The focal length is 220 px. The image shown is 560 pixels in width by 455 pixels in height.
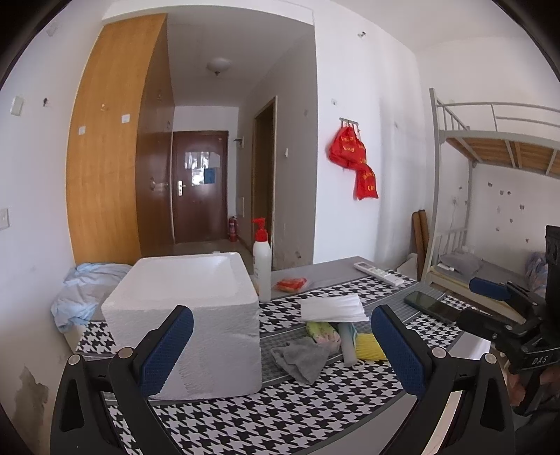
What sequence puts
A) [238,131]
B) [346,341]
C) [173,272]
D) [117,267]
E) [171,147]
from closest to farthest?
1. [173,272]
2. [346,341]
3. [117,267]
4. [171,147]
5. [238,131]

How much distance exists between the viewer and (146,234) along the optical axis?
1.468 meters

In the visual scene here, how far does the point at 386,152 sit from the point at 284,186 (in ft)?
3.500

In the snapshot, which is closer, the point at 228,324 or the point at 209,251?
the point at 228,324

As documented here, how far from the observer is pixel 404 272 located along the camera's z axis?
1957 mm

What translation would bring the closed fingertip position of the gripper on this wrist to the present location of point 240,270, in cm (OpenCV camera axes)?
(-5.7, 0.3, 16.5)

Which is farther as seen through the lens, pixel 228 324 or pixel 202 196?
pixel 202 196

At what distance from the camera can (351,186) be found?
1667 millimetres

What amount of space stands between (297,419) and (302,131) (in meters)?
1.842

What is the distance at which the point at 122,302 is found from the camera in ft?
0.589

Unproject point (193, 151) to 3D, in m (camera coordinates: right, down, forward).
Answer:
(-1.571, -1.638, 3.386)

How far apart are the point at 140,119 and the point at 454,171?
9.589ft

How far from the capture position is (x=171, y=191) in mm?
3408

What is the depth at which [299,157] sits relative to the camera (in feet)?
5.635

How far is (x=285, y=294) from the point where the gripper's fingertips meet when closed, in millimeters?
436

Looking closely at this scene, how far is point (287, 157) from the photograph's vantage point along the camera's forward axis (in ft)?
6.282

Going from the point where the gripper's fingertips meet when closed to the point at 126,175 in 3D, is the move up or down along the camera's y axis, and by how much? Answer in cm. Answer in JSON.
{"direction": "up", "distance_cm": 47.0}

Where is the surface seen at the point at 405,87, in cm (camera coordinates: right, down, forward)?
(140.8, -177.1, 166.6)

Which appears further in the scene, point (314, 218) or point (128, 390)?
point (314, 218)

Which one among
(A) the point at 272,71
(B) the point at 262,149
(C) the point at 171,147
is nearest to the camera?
(A) the point at 272,71

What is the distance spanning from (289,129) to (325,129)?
1.639ft

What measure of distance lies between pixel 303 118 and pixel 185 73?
73.72 inches

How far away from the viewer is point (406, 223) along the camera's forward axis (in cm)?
210.3

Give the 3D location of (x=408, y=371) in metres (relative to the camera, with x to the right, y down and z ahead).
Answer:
(0.051, 0.052, 0.064)

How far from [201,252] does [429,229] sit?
3238 mm

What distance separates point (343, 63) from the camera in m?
1.338

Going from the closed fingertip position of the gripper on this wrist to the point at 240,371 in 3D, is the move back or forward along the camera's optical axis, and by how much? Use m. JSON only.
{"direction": "forward", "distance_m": 0.101}
